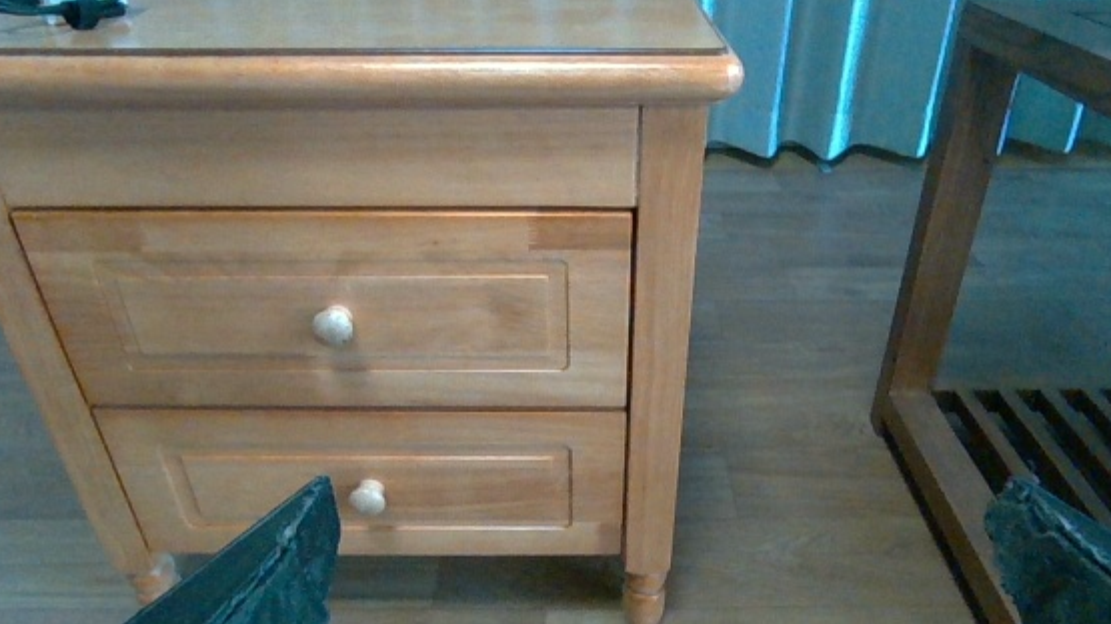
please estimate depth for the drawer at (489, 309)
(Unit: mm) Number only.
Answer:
502
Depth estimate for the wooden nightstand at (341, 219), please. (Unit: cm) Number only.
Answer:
46.9
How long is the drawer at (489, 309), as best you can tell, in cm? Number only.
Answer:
36.3
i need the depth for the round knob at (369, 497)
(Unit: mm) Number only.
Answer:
568
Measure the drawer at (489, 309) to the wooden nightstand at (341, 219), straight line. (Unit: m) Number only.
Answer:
0.104
